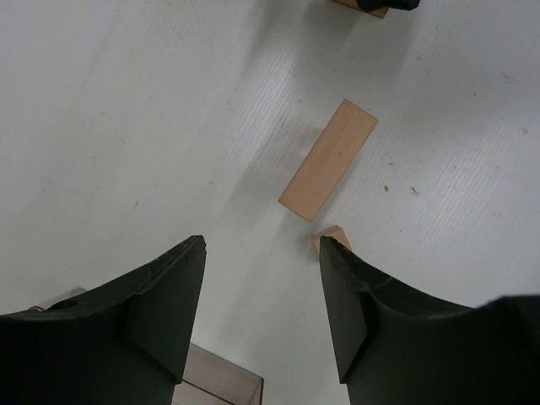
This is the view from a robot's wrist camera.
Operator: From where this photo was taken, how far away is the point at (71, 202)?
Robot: Looks like 34.0 centimeters.
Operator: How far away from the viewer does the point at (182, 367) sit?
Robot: The camera is 11.5 centimeters from the point at (182, 367).
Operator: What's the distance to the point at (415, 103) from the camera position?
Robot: It's 32.0 centimeters away.
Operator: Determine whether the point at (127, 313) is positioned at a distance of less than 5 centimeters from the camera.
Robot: No.
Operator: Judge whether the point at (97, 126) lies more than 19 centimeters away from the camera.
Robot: Yes.
